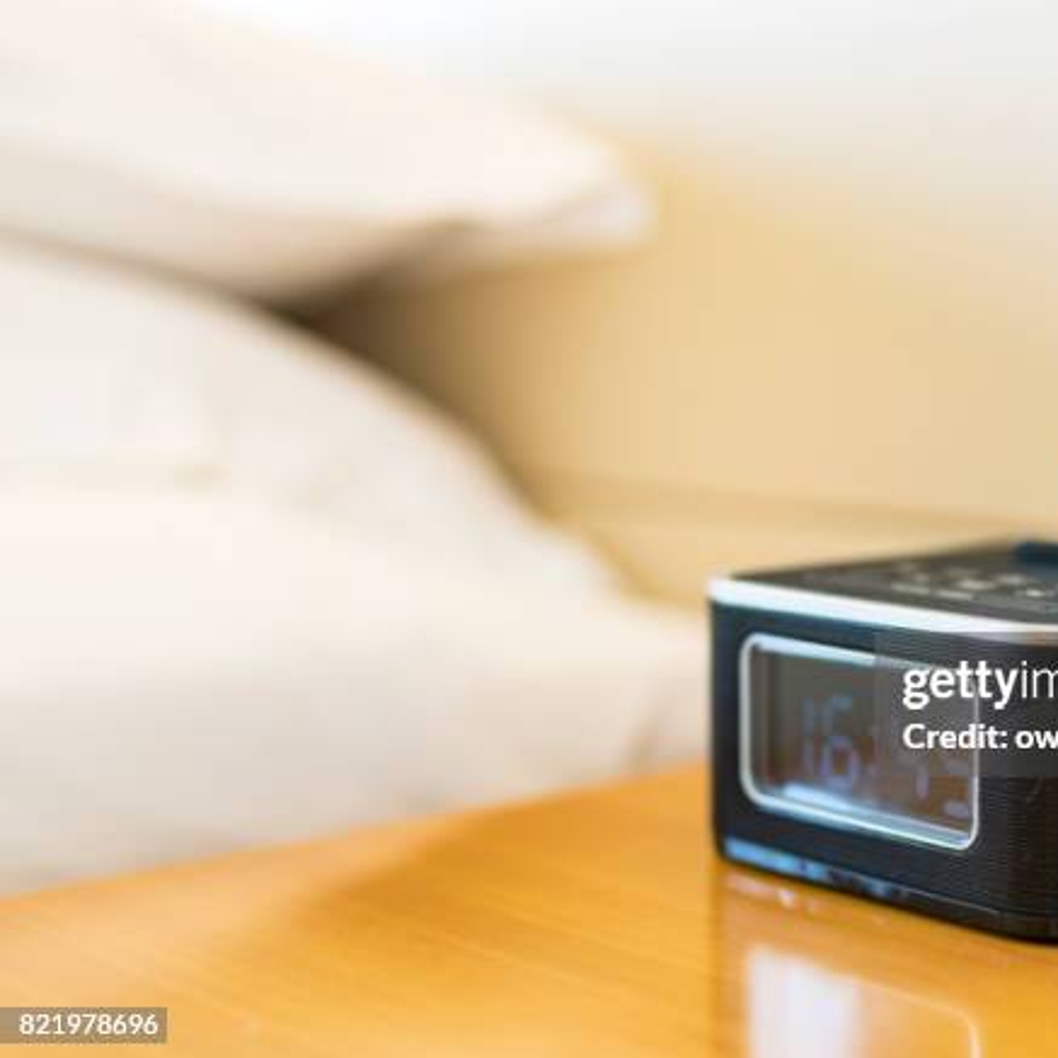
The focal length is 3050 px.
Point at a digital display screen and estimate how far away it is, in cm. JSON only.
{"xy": [851, 744], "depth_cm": 91.1}
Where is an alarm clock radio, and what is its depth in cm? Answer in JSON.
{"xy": [1044, 824], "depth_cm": 84.7}
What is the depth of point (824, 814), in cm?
91.4
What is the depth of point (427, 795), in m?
1.10
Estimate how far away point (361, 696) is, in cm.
108.6
